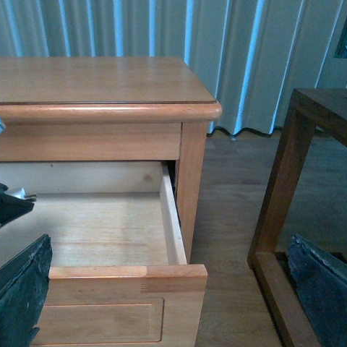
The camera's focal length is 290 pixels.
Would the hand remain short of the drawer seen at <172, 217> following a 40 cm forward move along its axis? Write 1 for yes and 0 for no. 0
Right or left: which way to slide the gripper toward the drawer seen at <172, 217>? right
